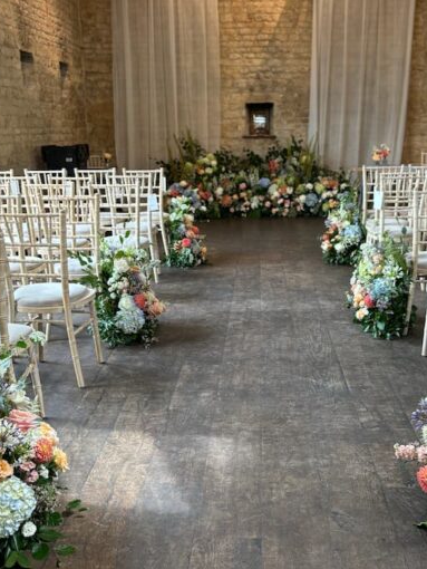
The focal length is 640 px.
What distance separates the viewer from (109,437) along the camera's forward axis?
9.54ft

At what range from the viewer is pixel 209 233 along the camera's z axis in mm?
8466

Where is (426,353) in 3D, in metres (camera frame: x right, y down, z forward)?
(1.30, 0.42, 3.83)

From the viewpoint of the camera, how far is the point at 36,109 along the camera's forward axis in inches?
346

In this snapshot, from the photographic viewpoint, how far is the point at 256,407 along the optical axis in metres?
3.16

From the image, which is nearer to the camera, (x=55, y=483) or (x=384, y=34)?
(x=55, y=483)

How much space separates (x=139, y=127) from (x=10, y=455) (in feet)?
31.9

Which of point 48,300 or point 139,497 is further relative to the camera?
point 48,300

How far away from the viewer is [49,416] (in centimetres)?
315

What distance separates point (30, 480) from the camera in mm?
2075

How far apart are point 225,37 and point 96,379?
8.88 m

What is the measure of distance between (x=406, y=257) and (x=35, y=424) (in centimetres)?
301

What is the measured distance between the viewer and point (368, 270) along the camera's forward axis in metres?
4.26

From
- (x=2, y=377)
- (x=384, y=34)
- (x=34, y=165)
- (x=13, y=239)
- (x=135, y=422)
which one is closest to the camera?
(x=2, y=377)

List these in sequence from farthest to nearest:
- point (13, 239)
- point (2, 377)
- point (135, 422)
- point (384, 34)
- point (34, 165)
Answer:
point (384, 34), point (34, 165), point (13, 239), point (135, 422), point (2, 377)

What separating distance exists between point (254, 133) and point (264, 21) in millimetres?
1833

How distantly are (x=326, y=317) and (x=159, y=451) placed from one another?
2.19 m

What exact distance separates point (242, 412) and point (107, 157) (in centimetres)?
779

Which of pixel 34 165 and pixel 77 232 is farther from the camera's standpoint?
pixel 34 165

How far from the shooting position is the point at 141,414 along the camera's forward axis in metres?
3.14

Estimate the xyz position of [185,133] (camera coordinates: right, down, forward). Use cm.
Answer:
(-48, -261, 1122)

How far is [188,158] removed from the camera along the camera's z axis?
35.5ft

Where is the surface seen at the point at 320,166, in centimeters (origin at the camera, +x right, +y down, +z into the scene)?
(185, -203, 1104)
